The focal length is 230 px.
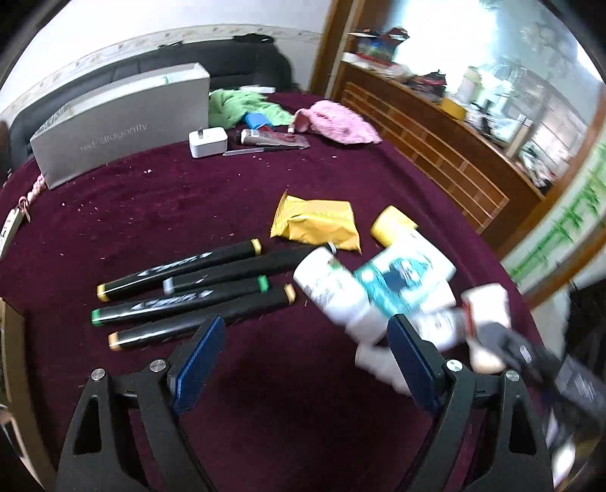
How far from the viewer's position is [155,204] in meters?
0.206

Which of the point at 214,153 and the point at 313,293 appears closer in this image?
the point at 313,293

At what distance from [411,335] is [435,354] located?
0.016 metres

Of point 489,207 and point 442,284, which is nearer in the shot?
point 442,284

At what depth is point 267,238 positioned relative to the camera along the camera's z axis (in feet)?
0.692

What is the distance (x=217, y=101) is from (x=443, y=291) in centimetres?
46.0

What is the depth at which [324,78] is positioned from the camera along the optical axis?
3.873 feet

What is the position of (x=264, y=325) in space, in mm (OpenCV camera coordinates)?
(-30, 51, 164)

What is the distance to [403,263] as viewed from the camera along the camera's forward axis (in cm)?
18.0

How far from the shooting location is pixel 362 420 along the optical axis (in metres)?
0.134

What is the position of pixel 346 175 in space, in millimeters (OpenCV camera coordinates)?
(58, -111, 301)

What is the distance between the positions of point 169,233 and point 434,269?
238mm

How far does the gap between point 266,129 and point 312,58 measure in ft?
4.931

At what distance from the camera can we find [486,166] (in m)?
0.580

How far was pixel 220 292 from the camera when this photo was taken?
156 millimetres

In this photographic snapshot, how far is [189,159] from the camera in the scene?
0.845 feet

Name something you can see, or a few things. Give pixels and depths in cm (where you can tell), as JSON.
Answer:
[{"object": "grey box", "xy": [113, 125]}, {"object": "held bottle", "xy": [486, 302], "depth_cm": 13.8}, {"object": "yellow packet", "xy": [318, 223], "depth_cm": 19.9}, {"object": "tube", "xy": [272, 138], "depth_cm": 30.2}, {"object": "white bottles", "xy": [333, 287], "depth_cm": 15.3}, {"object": "white charger", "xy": [208, 142], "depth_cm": 25.1}]

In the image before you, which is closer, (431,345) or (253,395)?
(431,345)
